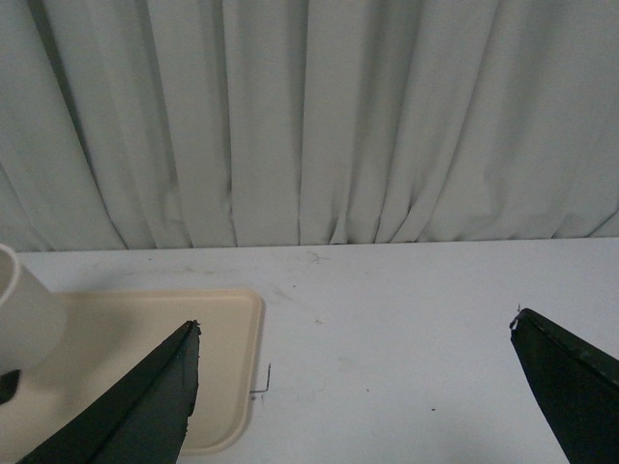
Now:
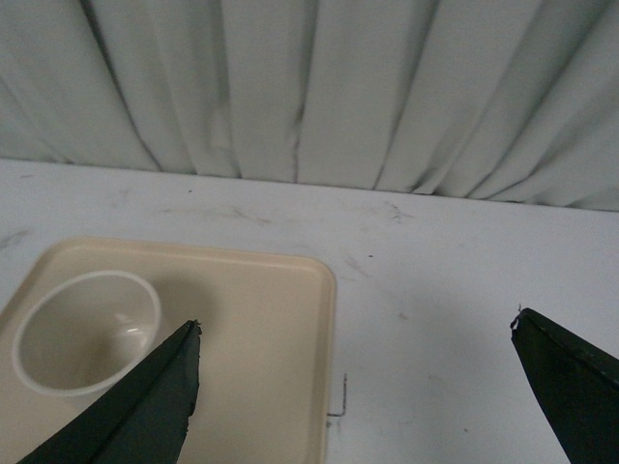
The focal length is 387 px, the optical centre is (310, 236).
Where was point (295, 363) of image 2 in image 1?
[228, 361]
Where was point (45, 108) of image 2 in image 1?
[39, 201]
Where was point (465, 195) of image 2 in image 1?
[372, 241]
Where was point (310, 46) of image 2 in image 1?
[227, 135]
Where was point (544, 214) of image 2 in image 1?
[433, 247]
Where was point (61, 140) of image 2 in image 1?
[47, 228]
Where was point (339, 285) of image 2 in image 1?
[268, 307]
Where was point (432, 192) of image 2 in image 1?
[346, 242]
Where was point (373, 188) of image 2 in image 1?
[298, 243]
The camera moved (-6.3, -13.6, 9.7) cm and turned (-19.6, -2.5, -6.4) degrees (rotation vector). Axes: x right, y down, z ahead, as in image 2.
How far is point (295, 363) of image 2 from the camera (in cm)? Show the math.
Match in image 1: (228, 361)
Lens distortion: small
Corrected for the turn = (228, 361) rotated by (19.6, 2.5, 6.4) degrees = (243, 216)
Disparity in y = 216 - 363 = -147 px
Pixels from centre = 216 - 236 = -20 px
Depth = (focal length × move down - pixels from centre × move ahead) / disparity = (387 × (-13.6) - (-20) × 9.7) / (-147) = (-5263.2 - (-194)) / (-147) = -5069.2 / (-147) = 34.5 cm
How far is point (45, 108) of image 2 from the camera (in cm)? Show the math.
Match in image 1: (39, 201)
Lens distortion: small
Corrected for the turn = (39, 201) rotated by (19.6, 2.5, 6.4) degrees = (49, 28)
Disparity in y = 28 - 108 = -80 px
Pixels from centre = 28 - 236 = -208 px
Depth = (focal length × move down - pixels from centre × move ahead) / disparity = (387 × (-13.6) - (-208) × 9.7) / (-80) = (-5263.2 - (-2017.6)) / (-80) = -3245.6 / (-80) = 40.6 cm
